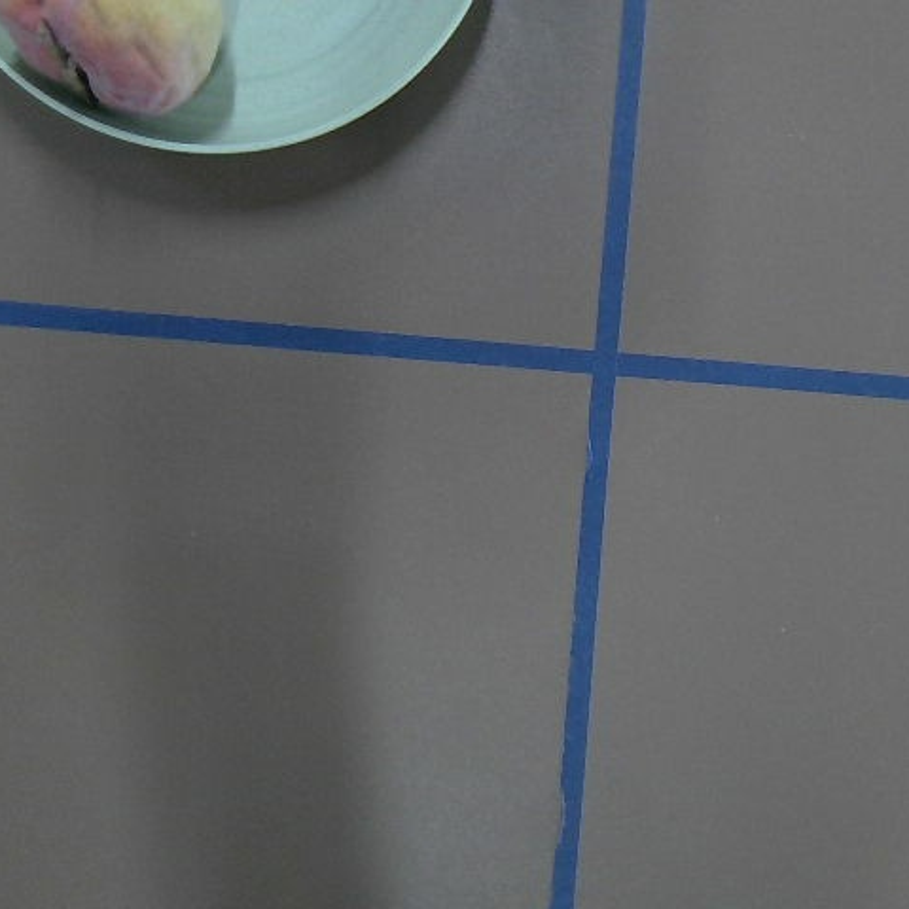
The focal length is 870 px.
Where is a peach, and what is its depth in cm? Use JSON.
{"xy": [129, 55], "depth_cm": 30.6}
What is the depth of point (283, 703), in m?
0.372
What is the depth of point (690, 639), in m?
0.383
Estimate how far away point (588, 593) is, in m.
0.379
